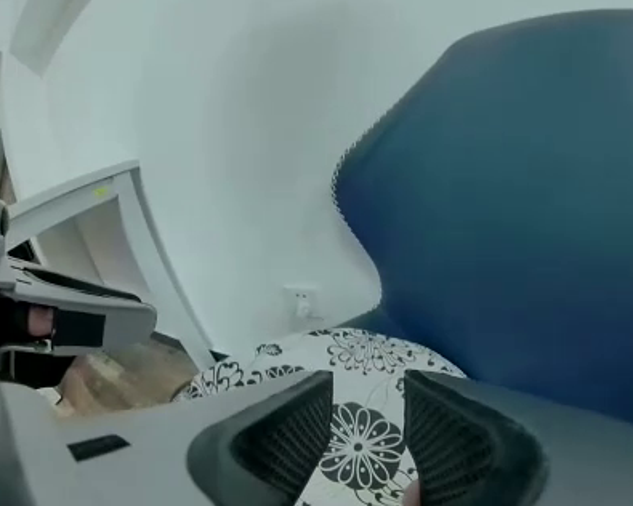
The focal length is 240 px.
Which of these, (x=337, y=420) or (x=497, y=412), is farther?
(x=337, y=420)

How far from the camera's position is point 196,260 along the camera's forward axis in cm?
63.3

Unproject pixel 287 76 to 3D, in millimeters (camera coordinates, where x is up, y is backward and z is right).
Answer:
(289, -355, -59)

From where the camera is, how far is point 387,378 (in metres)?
0.24

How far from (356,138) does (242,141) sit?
8.60 inches

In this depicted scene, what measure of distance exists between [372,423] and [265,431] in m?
0.18

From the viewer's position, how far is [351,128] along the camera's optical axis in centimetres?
35.4

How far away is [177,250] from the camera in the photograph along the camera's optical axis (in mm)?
650

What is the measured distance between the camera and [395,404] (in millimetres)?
208

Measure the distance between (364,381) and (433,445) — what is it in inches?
7.23

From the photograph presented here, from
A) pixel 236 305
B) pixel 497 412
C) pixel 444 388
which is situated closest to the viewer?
pixel 497 412

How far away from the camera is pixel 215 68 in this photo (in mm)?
391

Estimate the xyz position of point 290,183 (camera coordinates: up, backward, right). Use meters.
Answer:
(0.126, -0.438, -0.049)

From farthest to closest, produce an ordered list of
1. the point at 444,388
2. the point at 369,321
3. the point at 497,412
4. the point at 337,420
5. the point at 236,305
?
the point at 236,305
the point at 369,321
the point at 337,420
the point at 444,388
the point at 497,412

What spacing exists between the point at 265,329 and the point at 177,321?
1.110 feet

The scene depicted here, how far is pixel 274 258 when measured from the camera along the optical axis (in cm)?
52.9

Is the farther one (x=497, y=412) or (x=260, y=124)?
(x=260, y=124)

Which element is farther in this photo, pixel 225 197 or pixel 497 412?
pixel 225 197

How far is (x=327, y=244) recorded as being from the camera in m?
0.46

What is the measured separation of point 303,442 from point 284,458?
14mm

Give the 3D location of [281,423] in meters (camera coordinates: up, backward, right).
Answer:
(-0.059, -0.076, -0.015)

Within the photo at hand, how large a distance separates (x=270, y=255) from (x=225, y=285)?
0.624ft

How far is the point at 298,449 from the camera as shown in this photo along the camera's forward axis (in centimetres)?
8.4
